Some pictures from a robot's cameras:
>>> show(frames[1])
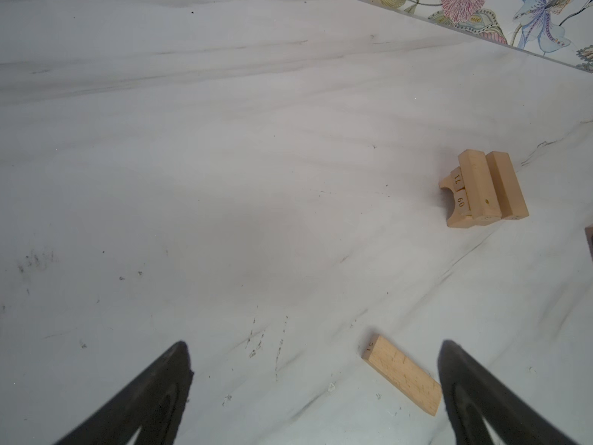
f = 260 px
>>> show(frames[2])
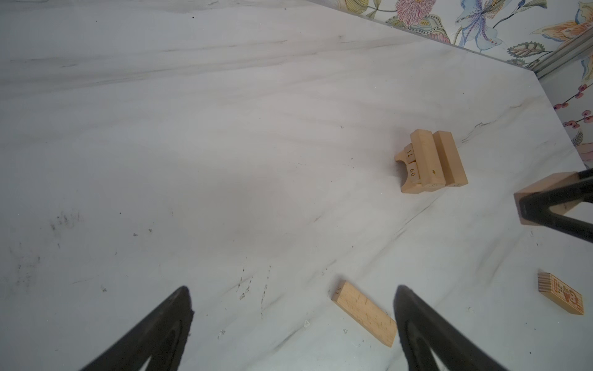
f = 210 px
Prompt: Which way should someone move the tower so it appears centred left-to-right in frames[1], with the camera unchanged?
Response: left

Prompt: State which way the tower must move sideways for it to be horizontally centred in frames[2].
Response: left

